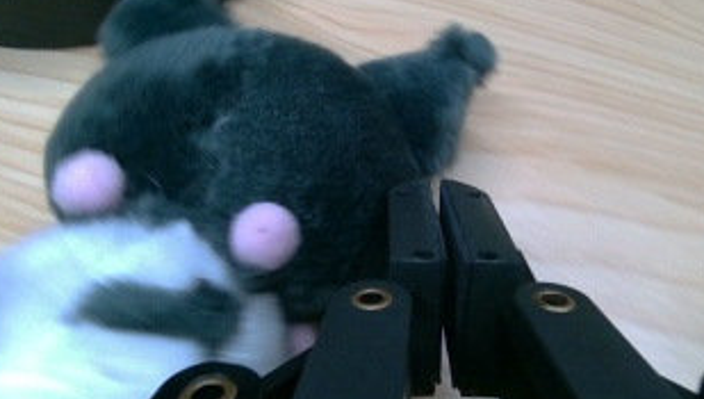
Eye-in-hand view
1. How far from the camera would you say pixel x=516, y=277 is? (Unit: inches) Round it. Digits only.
3
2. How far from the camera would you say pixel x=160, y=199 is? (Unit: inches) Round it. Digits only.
3
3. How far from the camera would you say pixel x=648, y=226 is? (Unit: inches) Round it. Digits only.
5
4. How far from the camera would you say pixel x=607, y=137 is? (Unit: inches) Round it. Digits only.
6
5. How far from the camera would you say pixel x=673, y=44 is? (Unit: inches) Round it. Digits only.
6
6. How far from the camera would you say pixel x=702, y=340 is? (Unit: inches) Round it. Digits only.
4
